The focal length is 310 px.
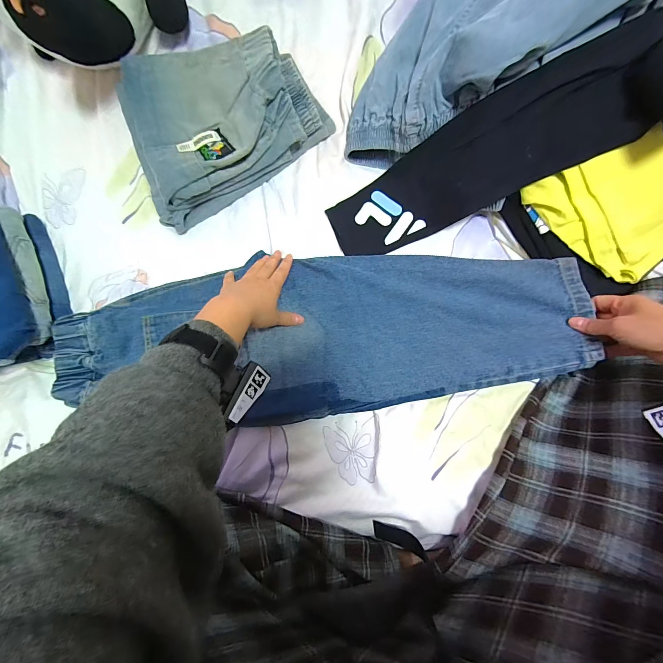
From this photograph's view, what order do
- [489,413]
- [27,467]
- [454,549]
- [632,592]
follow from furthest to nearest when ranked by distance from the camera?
1. [489,413]
2. [454,549]
3. [632,592]
4. [27,467]

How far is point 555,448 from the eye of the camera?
37.6 centimetres

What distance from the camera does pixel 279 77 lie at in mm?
423

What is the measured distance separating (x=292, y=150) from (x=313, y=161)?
3.7cm

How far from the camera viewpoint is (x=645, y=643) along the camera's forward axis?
0.275 m

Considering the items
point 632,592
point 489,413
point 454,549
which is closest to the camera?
point 632,592

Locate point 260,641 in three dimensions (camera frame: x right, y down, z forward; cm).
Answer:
(-7.1, 31.2, 31.5)

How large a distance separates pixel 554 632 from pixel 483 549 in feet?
0.257

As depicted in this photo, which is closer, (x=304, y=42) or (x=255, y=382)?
(x=255, y=382)

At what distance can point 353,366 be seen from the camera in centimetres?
43.2

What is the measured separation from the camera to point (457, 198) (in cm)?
42.8

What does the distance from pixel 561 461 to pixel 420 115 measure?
45.2 cm

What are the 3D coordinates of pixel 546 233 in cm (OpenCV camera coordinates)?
(29.1, -13.3, 42.4)

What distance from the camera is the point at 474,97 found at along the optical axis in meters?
0.386

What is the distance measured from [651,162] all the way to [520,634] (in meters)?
0.548

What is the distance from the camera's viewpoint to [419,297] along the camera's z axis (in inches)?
16.80

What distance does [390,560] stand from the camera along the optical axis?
15.67 inches

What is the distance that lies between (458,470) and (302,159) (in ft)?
1.673

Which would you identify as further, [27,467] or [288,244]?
[288,244]

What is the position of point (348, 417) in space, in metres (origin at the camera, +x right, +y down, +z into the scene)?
(0.023, 0.122, 0.440)

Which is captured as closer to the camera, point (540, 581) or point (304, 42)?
point (540, 581)

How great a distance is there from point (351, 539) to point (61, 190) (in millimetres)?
671

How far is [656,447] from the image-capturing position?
32.7 cm
